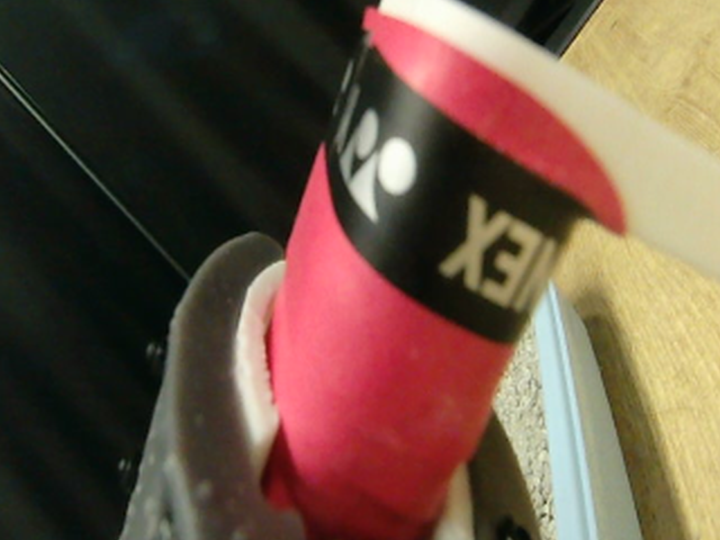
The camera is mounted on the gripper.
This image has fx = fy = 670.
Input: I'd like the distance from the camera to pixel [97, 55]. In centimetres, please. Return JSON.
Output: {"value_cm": 71.3}
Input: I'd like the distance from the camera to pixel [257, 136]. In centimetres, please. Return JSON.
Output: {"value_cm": 72.7}
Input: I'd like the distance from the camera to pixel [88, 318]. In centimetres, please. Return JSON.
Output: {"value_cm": 72.2}
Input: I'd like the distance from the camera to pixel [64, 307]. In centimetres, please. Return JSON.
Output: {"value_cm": 71.2}
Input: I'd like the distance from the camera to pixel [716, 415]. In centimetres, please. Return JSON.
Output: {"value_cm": 21.5}
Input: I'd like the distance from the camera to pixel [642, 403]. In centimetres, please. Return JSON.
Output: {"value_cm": 24.7}
